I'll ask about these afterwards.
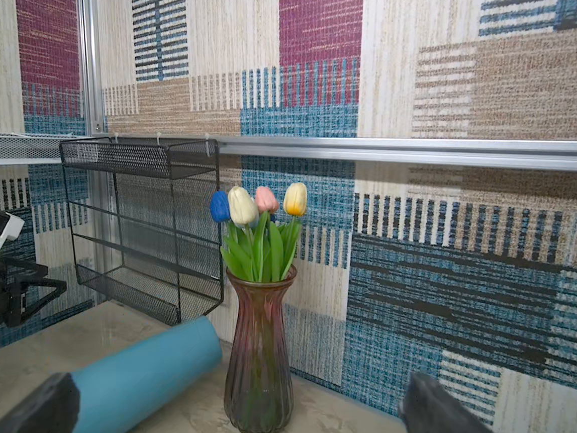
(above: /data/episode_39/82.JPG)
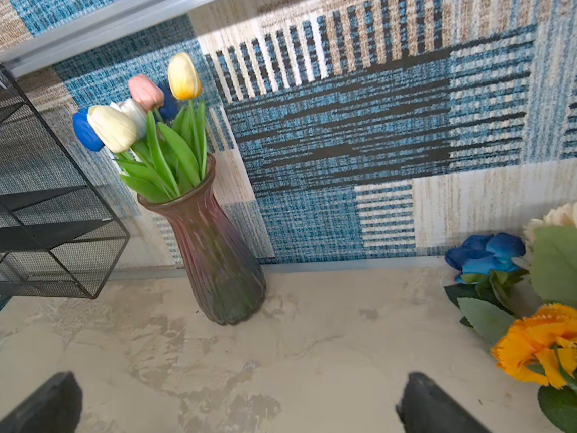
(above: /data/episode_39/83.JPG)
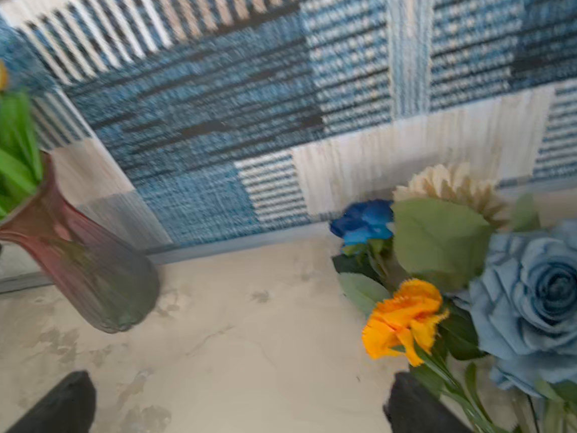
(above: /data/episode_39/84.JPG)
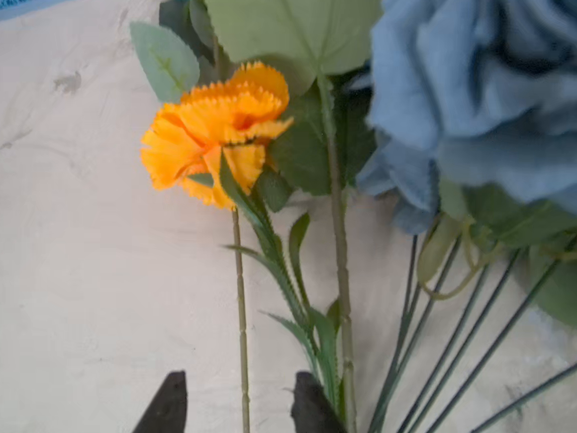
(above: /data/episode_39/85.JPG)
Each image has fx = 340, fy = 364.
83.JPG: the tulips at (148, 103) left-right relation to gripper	left
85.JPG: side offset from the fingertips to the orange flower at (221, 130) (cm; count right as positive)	-0.5
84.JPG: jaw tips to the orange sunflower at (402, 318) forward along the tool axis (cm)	13.2
